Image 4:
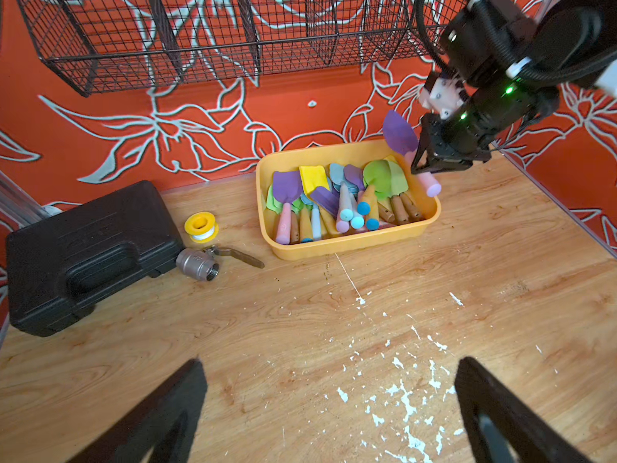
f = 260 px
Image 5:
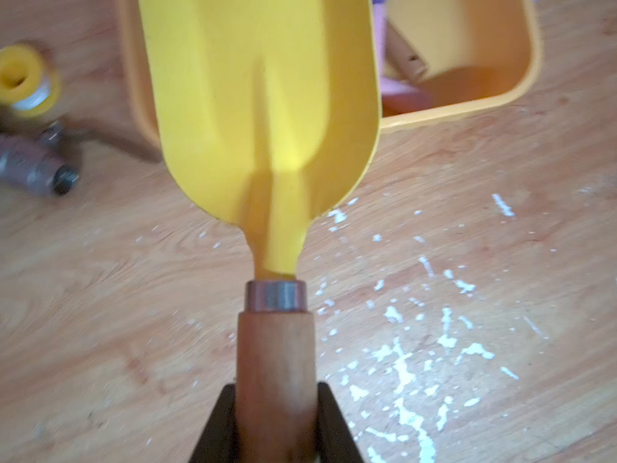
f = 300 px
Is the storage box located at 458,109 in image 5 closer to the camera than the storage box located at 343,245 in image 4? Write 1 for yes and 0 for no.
1
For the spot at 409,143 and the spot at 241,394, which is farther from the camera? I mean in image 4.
the spot at 409,143
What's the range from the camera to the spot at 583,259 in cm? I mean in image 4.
49.6 cm
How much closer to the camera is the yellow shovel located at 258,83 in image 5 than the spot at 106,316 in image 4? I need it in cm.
35.9 cm
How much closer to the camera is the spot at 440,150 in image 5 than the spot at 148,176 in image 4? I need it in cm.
26.6 cm
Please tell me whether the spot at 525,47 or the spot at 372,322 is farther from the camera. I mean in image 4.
the spot at 372,322
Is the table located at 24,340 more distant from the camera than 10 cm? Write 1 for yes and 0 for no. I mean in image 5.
1
